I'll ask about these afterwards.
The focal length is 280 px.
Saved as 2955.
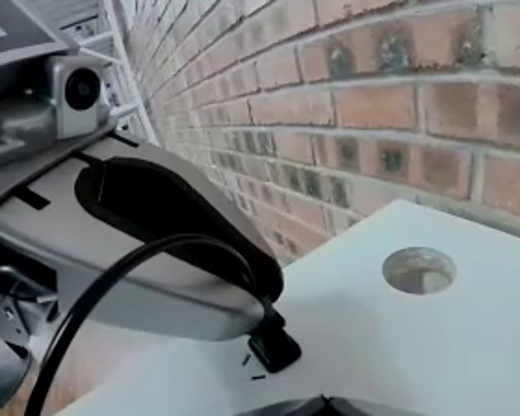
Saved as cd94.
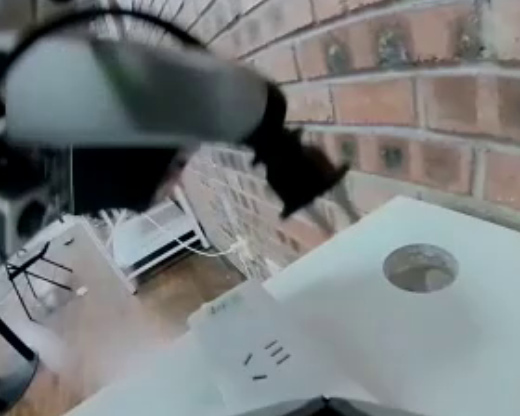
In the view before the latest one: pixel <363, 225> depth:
26.5 centimeters
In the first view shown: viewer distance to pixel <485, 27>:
14.9 centimeters
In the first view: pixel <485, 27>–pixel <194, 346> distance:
31.7 centimeters
